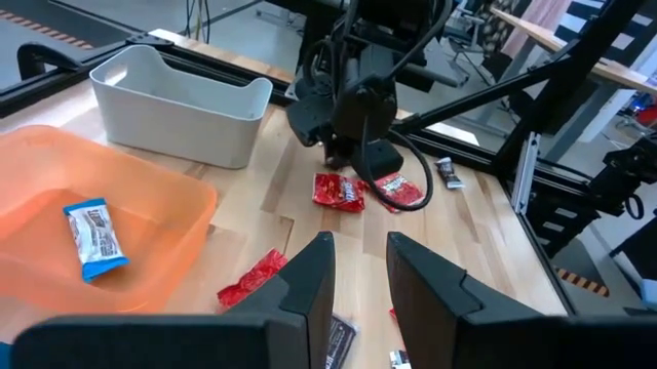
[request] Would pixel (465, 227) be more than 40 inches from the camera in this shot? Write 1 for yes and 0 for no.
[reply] 0
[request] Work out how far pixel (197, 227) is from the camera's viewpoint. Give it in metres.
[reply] 0.267 metres.
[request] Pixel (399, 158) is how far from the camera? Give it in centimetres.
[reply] 40.8 centimetres.
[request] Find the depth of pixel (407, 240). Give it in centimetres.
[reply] 9.8 centimetres.
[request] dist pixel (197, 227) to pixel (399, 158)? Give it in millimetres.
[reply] 247 millimetres.
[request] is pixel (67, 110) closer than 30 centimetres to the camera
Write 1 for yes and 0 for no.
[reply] 0
